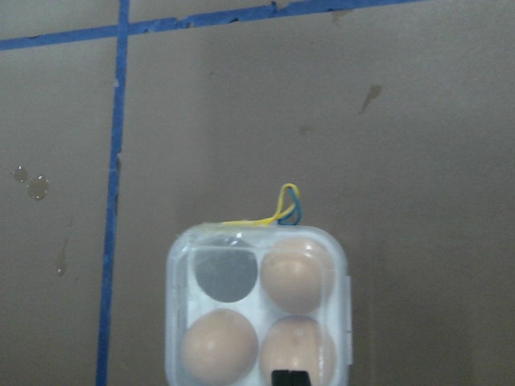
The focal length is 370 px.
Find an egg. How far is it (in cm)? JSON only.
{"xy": [308, 277], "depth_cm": 21.0}
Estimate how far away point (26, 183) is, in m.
0.325
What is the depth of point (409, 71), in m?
0.240
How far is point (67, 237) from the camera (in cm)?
31.0
